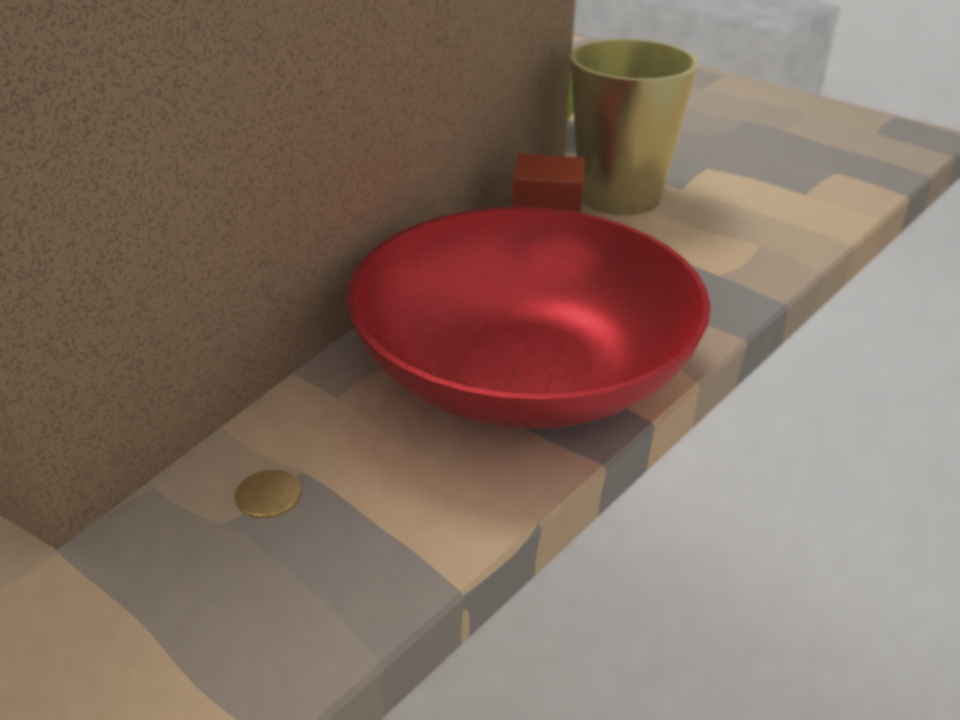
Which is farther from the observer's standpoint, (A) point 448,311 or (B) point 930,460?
(B) point 930,460

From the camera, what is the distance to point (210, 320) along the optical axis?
0.385 metres

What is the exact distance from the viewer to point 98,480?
14.20 inches

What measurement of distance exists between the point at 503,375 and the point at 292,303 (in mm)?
101

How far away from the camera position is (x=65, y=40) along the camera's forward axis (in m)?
0.290

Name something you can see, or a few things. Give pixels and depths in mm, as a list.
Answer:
- coin (268, 494): 376 mm

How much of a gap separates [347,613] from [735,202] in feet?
1.253

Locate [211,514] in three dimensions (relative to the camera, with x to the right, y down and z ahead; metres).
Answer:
(-0.104, 0.060, 0.370)

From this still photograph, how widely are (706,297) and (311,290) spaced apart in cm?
17.7

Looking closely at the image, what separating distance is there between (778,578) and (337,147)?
121.9cm

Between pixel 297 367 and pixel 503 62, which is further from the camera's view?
pixel 503 62

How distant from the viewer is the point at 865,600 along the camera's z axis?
1.409 meters

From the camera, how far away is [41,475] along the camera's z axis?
1.103ft

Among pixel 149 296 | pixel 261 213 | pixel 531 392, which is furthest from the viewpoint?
pixel 531 392

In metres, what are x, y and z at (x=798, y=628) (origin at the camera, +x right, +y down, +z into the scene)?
(0.455, 0.384, 1.366)

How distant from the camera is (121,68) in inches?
12.23

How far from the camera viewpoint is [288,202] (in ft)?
1.322

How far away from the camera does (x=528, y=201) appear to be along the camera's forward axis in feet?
1.706
